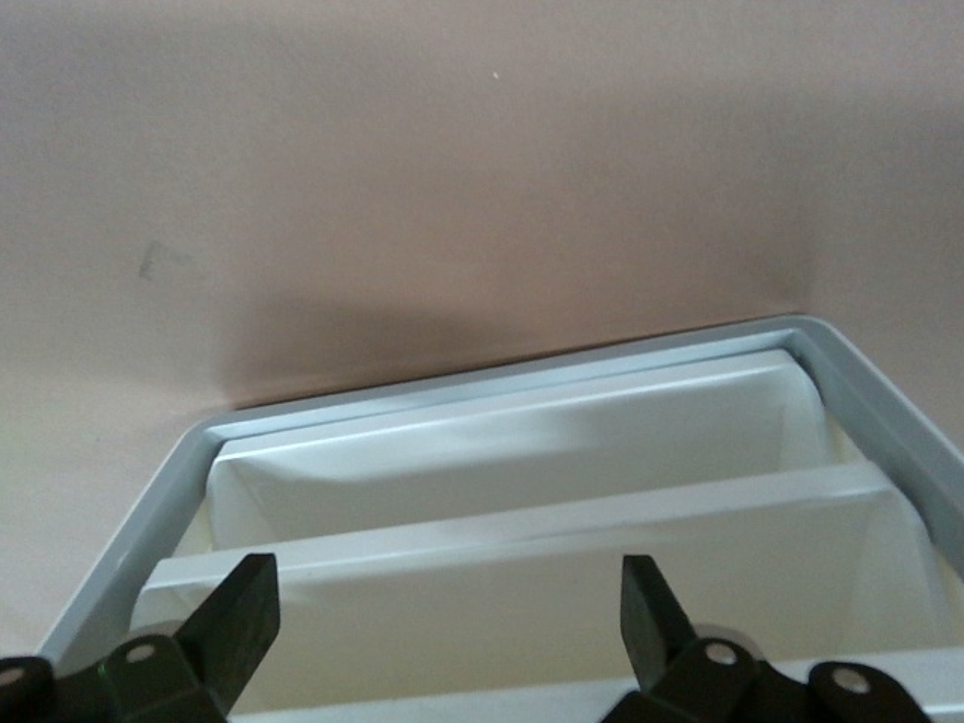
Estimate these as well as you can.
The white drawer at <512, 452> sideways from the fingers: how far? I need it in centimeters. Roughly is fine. right 2
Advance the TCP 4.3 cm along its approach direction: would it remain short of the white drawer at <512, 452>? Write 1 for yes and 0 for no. 1
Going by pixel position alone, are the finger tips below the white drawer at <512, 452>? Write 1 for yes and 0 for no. 1
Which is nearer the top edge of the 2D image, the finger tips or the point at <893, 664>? the finger tips
